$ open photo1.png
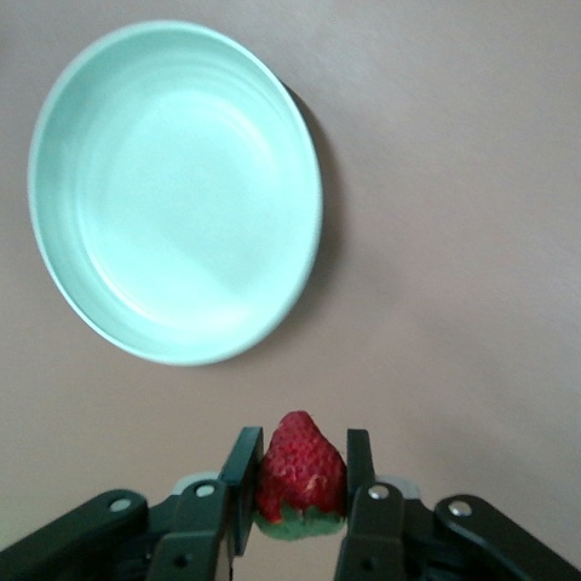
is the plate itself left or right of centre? left
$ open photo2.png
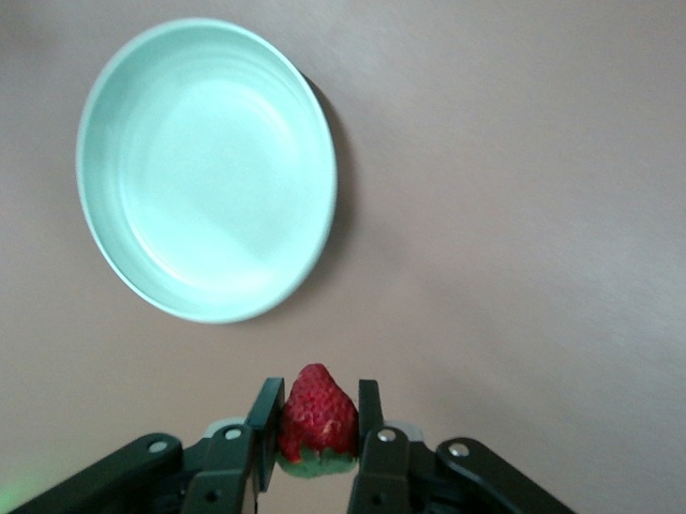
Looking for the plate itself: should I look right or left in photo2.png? left
